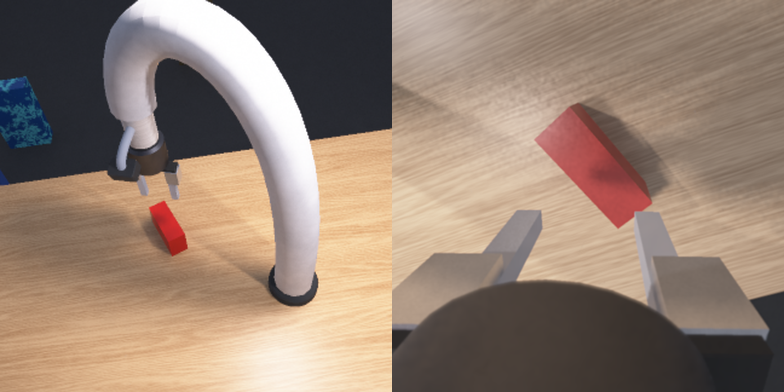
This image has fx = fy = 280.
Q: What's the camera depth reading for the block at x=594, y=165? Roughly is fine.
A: Roughly 213 millimeters from the viewpoint.
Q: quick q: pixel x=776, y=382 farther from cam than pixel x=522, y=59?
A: Yes.
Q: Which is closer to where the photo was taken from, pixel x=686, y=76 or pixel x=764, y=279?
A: It looks like pixel x=686, y=76 is nearer.
